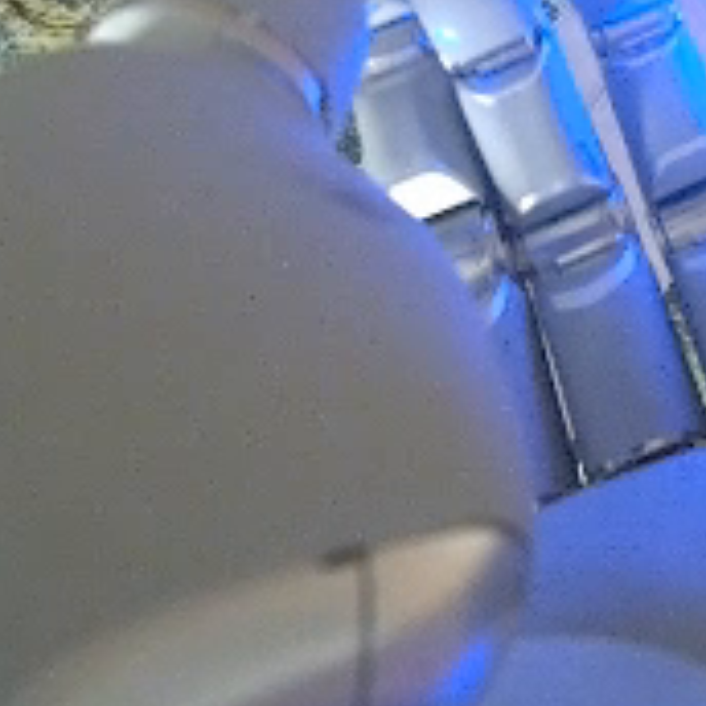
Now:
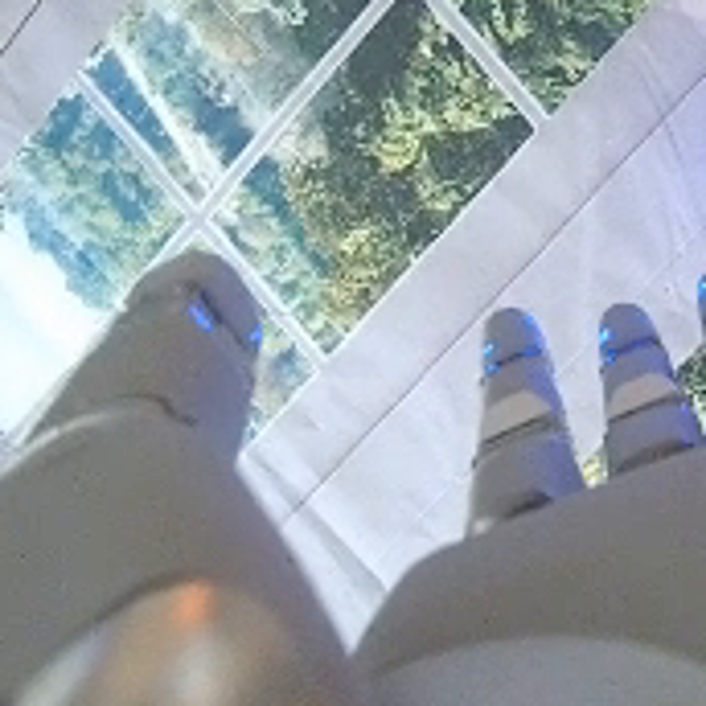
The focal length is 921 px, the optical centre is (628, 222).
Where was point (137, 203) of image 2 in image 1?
out of view
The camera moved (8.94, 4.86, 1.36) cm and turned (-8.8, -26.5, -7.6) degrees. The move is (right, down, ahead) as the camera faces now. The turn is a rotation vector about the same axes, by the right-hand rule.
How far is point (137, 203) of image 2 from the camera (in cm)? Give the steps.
Match in image 1: out of view, so can't triangulate
Estimated depth ≈ 55.0 cm
